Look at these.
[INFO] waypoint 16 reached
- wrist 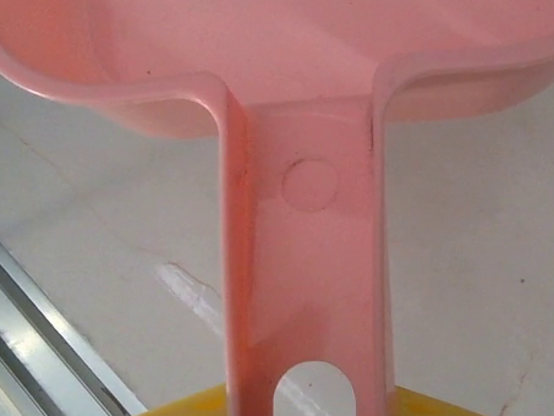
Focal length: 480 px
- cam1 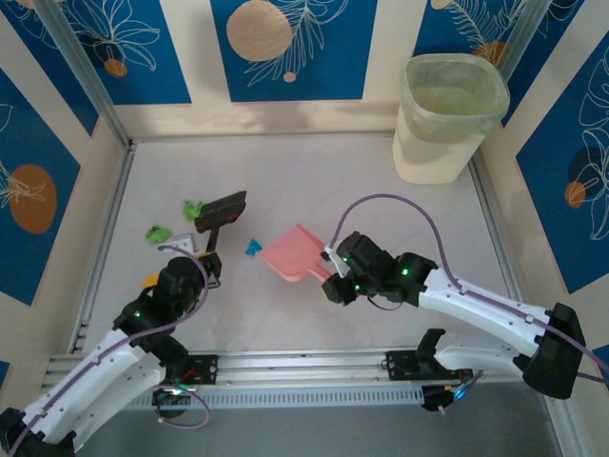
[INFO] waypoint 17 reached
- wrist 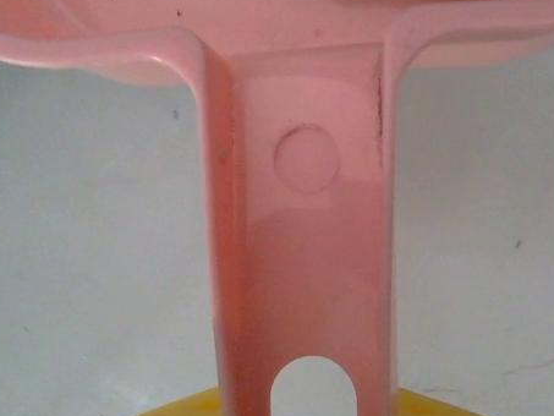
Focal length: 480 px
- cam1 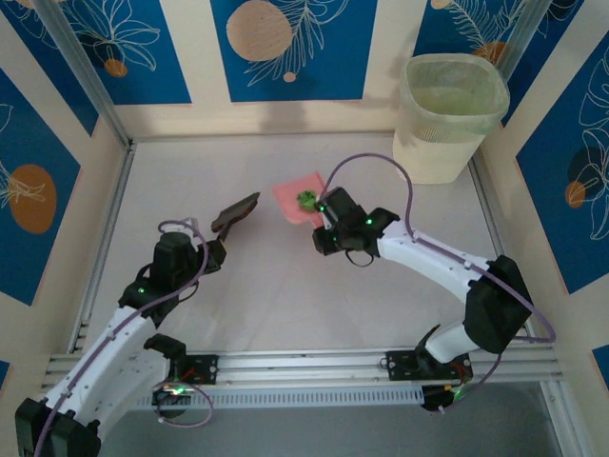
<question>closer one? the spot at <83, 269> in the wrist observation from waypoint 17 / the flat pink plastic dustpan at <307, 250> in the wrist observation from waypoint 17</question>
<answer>the flat pink plastic dustpan at <307, 250> in the wrist observation from waypoint 17</answer>
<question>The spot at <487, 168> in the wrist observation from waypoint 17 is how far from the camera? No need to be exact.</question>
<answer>204 mm</answer>
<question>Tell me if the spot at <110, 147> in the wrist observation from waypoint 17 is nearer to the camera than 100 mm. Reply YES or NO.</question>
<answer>NO</answer>
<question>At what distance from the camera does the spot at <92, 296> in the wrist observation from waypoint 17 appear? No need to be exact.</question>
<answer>242 mm</answer>
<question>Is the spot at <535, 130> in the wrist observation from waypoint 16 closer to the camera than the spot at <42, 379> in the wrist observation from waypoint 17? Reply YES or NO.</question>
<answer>YES</answer>
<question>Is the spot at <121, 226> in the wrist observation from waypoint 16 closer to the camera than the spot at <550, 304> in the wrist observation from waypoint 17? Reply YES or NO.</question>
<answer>NO</answer>
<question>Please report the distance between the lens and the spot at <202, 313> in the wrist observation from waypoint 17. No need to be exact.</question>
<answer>227 mm</answer>
